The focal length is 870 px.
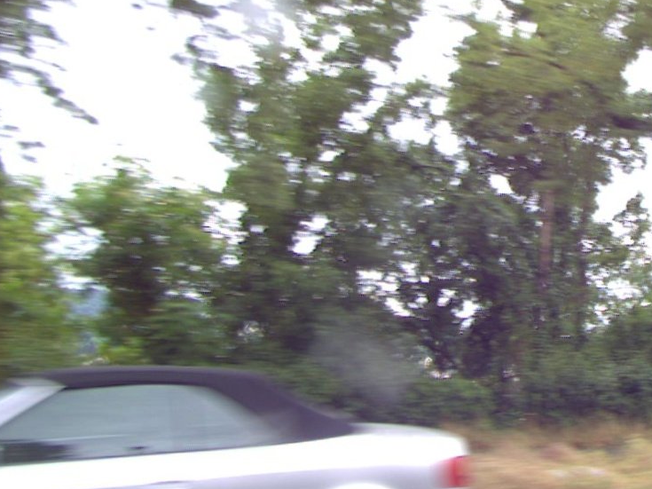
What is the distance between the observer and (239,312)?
12645 millimetres

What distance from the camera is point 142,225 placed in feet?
41.6

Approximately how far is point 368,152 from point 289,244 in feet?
7.03

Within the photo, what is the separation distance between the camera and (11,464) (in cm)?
437

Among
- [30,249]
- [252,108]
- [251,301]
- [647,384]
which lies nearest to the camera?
[252,108]

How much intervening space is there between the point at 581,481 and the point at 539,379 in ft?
16.4

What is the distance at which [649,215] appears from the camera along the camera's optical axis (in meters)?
20.0

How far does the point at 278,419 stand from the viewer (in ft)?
16.0

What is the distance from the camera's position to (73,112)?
934cm

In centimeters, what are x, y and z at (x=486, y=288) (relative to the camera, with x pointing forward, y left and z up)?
(1910, -353, -91)

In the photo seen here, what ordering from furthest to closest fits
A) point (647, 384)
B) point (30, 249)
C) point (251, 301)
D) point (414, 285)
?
1. point (414, 285)
2. point (30, 249)
3. point (647, 384)
4. point (251, 301)

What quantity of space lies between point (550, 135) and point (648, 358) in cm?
492

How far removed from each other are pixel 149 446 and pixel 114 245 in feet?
27.6

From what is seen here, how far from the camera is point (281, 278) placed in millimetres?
11971

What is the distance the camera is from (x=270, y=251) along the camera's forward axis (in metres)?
12.3

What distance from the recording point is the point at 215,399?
4.87 meters

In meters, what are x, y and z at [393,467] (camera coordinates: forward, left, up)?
(4.94, -0.38, -1.22)

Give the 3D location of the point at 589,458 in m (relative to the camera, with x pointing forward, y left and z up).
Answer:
(8.87, -2.78, -2.18)

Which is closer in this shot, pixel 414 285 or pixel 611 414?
pixel 611 414

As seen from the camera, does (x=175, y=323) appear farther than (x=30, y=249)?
No

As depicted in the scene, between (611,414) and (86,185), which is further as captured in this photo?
(86,185)

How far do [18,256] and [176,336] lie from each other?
4.71m

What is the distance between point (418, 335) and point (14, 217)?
25.1 ft
